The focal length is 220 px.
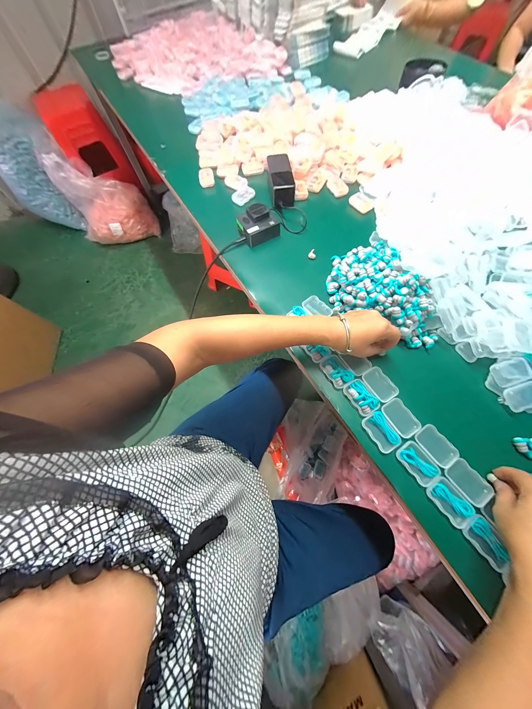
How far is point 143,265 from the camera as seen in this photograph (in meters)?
1.50

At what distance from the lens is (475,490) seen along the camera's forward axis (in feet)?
1.04

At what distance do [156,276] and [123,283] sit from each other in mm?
214

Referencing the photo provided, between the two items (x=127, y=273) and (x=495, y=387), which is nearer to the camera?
(x=495, y=387)

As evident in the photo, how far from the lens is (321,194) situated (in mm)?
564

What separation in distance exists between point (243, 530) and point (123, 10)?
185.8 centimetres

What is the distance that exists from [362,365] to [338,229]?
1.112 ft

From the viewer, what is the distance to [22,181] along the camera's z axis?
142.6cm

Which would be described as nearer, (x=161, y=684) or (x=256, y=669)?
(x=161, y=684)

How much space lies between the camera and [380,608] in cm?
73.8

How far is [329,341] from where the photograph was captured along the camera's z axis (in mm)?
321

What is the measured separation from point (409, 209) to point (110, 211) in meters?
1.70

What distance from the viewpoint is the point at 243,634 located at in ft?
0.75

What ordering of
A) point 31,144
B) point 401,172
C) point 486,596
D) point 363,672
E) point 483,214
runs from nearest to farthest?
1. point 486,596
2. point 483,214
3. point 401,172
4. point 363,672
5. point 31,144

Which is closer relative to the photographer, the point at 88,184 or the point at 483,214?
the point at 483,214

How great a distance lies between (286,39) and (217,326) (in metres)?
1.11

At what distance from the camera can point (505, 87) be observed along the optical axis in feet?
1.93

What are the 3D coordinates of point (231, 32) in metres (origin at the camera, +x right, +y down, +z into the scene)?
(-0.131, -1.226, 0.856)

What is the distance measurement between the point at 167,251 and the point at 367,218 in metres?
1.40

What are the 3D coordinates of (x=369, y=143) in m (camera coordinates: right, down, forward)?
(0.266, -0.541, 0.575)

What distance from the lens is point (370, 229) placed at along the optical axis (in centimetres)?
51.1

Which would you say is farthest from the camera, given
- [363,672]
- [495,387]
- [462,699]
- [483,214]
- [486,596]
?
[363,672]

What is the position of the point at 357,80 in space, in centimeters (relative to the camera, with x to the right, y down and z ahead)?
(36.2, -108.3, 89.0)
